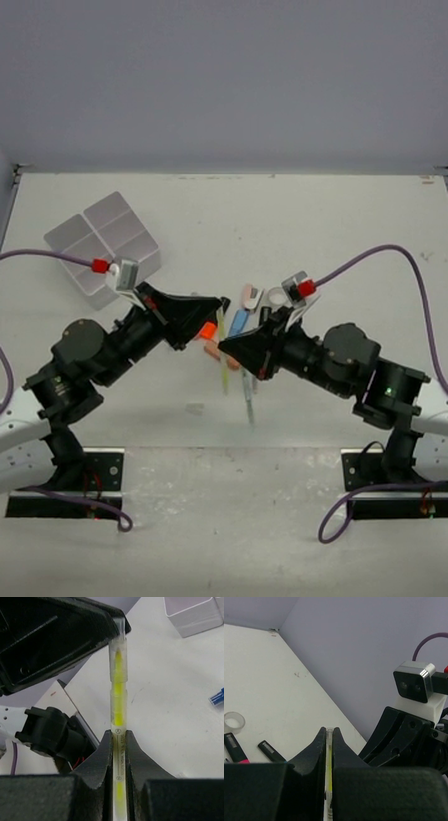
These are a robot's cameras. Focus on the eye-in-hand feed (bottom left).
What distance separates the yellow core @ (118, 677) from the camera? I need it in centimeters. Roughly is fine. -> 12 cm
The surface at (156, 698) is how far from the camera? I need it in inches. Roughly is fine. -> 18 in
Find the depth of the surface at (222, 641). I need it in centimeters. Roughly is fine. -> 43 cm
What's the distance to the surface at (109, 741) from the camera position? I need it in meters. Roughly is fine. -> 0.12 m
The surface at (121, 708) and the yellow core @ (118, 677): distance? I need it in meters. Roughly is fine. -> 0.02 m
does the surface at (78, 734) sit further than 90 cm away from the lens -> no
